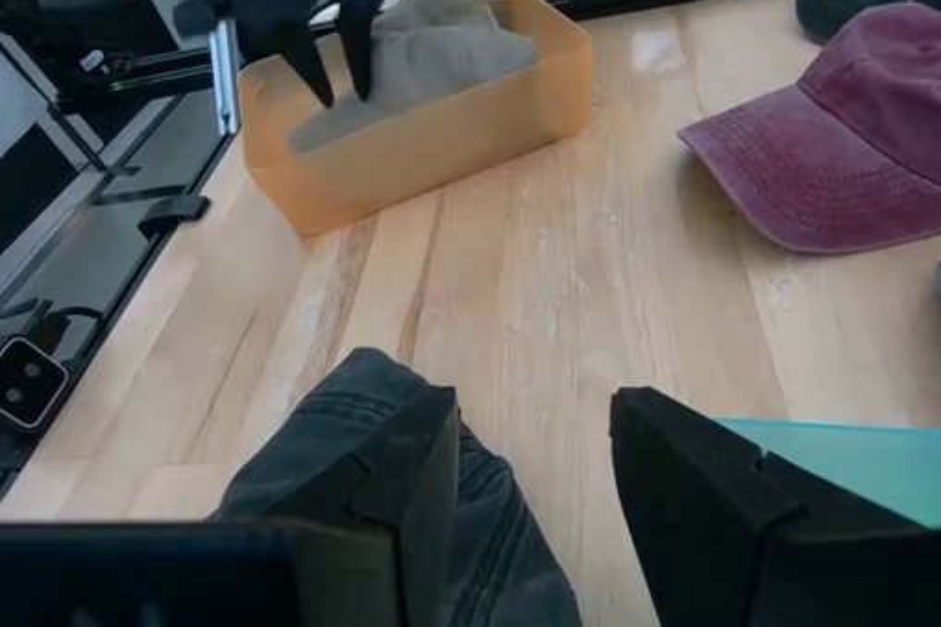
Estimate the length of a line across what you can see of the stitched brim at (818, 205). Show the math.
Actual span ≈ 6.8 cm
Edges: (792, 249), (859, 138)
Span in pixels = √((859 - 792)² + (249 - 138)²) = 130 px
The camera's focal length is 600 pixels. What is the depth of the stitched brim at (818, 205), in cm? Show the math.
Distance from the camera = focal length × actual span / span in pixels = 600 × 6.8 / 130 = 31.4 cm
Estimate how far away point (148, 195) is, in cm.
222.9
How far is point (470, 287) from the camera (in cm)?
36.5
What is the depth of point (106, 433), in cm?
35.1
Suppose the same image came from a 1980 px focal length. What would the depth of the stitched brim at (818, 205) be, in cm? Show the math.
Distance from the camera = focal length × actual span / span in pixels = 1980 × 6.8 / 130 = 103.6 cm
